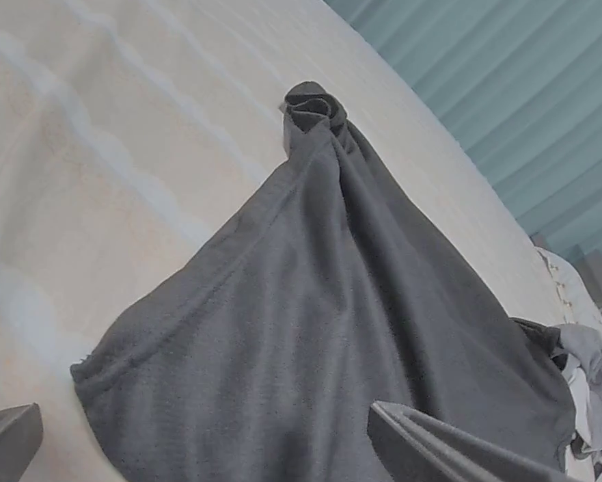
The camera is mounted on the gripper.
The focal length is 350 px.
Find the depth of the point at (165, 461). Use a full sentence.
In camera coordinates, the point at (165, 461) has a depth of 8.8 cm.
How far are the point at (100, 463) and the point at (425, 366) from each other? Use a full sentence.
The estimated distance from the point at (425, 366) to the point at (100, 463) is 18.9 cm.
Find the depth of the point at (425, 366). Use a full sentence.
The camera sees the point at (425, 366) at a depth of 21.4 cm.
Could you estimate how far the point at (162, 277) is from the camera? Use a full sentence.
The range from the camera to the point at (162, 277) is 12.3 cm.
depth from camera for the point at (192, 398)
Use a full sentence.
From the lens, the point at (192, 398) is about 10.5 cm away.
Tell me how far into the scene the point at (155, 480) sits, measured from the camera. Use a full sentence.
The camera depth at the point at (155, 480) is 8.3 cm.
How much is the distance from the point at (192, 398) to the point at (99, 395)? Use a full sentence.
The point at (99, 395) lies at a distance from the point at (192, 398) of about 3.1 cm.
